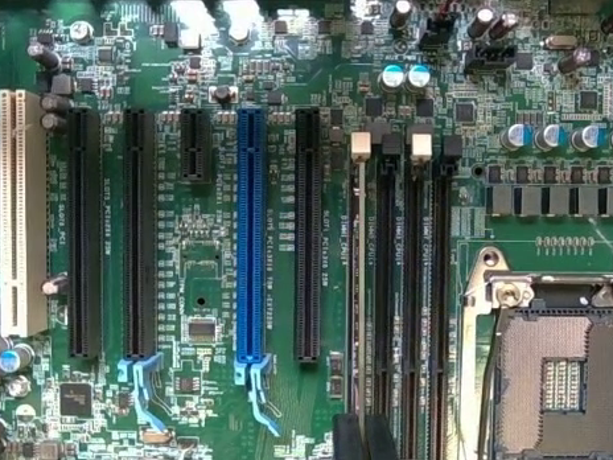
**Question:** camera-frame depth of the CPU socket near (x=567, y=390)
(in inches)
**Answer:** Looks like 7.5 inches.

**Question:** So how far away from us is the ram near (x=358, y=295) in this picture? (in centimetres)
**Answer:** Depth: 18.7 centimetres.

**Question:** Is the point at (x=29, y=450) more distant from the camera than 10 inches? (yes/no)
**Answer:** no

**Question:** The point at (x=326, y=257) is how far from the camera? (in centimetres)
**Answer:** Estimated at 19.3 centimetres.

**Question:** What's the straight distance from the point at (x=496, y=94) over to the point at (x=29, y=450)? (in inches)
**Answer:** Straight line: 8.7 inches.

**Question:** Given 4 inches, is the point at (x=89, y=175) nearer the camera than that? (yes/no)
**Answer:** no

